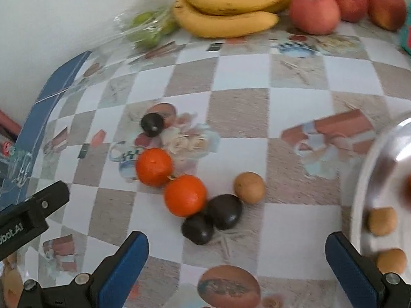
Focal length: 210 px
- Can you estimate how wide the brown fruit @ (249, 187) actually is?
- 2.7 cm
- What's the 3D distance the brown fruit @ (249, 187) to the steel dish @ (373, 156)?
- 10.0 cm
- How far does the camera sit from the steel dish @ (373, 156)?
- 13.9 cm
